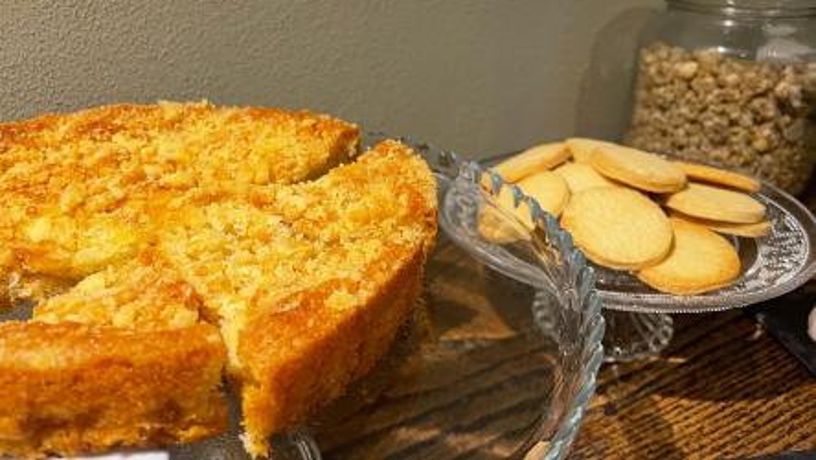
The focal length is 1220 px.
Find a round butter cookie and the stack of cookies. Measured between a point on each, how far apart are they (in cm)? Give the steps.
Round butter cookie: at (618, 227), depth: about 69.1 cm
Stack of cookies: at (636, 212), depth: about 70.2 cm
Difference across the image: about 1.5 cm
Depth difference = 70.2 - 69.1 = 1.1 cm
Total distance = sqrt(difference across the image^2 + depth difference^2) = sqrt(1.5^2 + 1.1^2) = 1.9 cm
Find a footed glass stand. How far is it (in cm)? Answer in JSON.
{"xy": [620, 330], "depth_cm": 71.7}
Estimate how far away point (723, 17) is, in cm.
82.2
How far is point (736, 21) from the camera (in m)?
0.819
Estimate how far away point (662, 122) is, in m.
0.847
